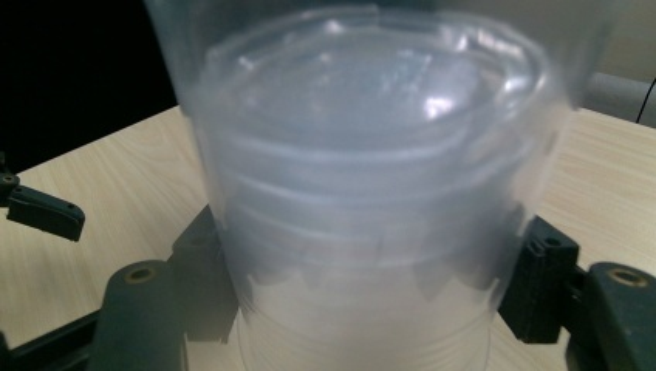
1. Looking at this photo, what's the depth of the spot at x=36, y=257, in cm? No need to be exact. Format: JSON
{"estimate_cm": 27}
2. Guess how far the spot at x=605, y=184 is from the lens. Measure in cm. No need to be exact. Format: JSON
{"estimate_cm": 27}
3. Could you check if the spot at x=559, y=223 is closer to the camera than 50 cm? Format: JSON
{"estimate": true}
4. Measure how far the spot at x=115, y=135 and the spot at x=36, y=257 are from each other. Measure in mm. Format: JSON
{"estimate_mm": 177}
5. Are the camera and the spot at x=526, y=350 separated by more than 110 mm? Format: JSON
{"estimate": true}
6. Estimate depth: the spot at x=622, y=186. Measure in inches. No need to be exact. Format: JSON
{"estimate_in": 11}
